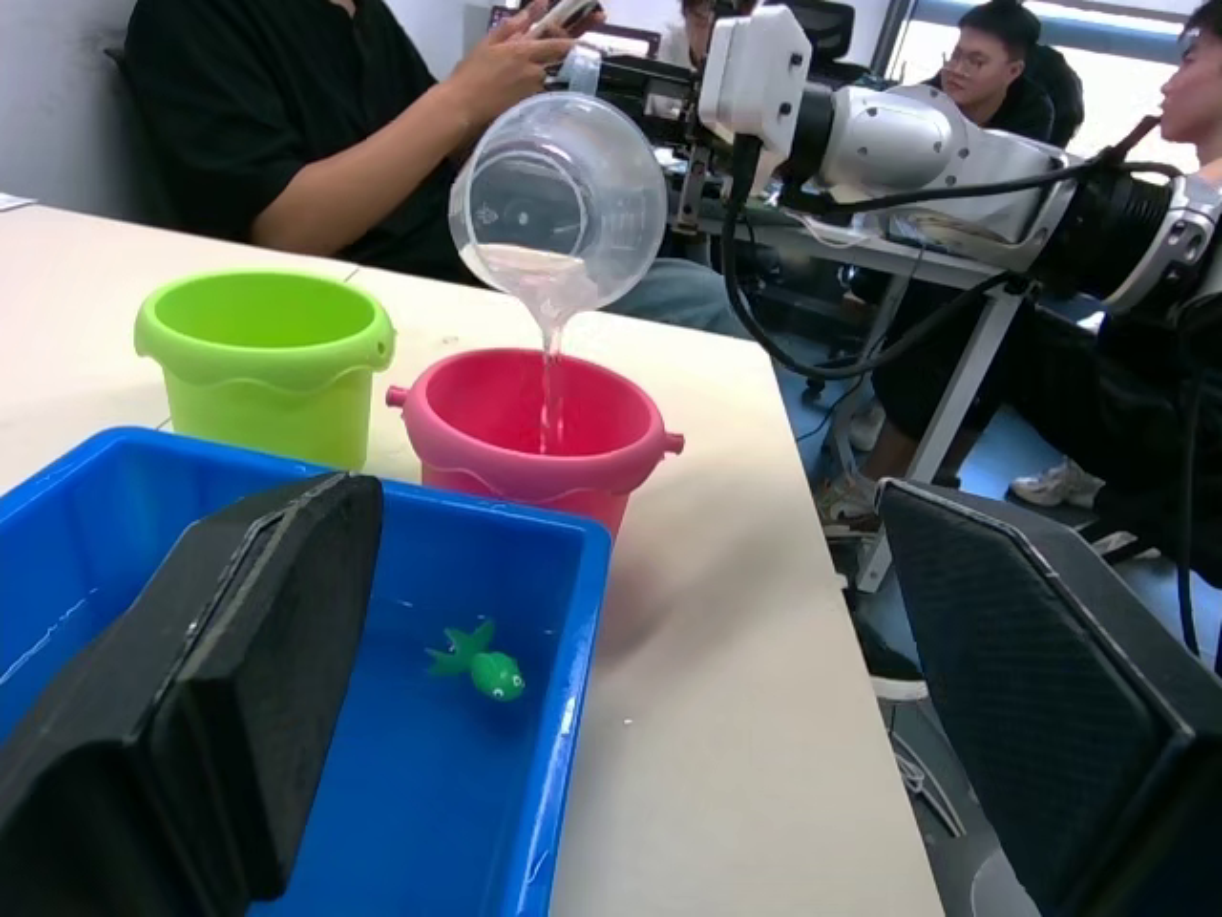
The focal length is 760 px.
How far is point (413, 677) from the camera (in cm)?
29.8
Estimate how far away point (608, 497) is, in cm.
33.6
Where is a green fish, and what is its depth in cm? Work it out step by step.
Location: (493, 669)
Endpoints: (471, 678), (494, 623)
Apparent span = sqrt((494 - 471)^2 + (678 - 623)^2) = 60 px
Actual span: about 2.4 cm
Depth = focal length * actual span / apparent span = 760 * 2.4 / 60 = 30.4 cm
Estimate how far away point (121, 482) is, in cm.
28.6
